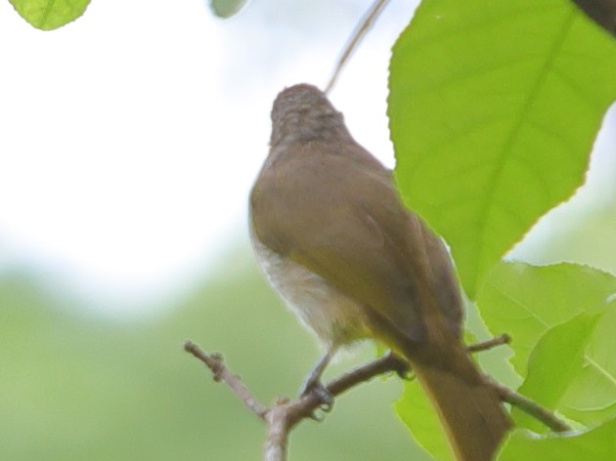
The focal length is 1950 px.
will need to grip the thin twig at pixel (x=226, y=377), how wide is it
0.5 centimeters.
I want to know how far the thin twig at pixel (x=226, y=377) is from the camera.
77.8 centimeters.
